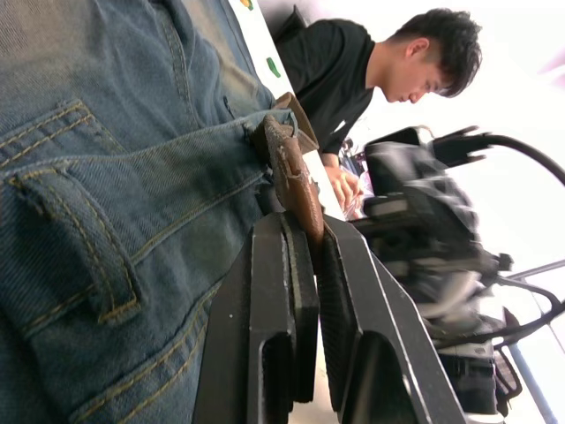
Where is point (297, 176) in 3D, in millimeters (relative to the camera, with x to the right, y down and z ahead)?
(4, -9, 86)

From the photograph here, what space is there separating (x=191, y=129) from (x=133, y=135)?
62 mm

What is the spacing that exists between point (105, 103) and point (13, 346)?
0.360 ft

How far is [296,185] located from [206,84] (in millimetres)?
219

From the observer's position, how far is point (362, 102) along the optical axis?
40.24 inches

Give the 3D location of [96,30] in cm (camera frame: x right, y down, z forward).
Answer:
(-9.1, -9.0, 17.1)

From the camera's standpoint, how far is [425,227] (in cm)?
15.8

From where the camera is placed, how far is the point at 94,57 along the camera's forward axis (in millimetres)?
163

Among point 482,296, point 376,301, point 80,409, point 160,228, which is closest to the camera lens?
point 376,301

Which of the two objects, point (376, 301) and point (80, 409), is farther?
point (80, 409)

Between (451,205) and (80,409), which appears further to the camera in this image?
(451,205)

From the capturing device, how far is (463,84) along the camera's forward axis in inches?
36.54

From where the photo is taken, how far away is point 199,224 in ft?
0.567

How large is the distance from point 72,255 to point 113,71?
113mm

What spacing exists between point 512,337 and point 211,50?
31.8 centimetres

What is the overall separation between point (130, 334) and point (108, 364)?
10mm

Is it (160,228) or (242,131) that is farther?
(242,131)

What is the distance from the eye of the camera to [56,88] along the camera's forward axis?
0.451 ft

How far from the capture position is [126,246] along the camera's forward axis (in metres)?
0.123

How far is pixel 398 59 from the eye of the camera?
946mm

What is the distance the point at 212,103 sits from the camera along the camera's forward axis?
0.284 meters

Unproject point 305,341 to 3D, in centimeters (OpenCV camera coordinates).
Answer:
(0.5, 2.4, 6.4)

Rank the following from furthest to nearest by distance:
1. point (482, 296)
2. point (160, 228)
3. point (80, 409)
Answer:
point (482, 296)
point (160, 228)
point (80, 409)
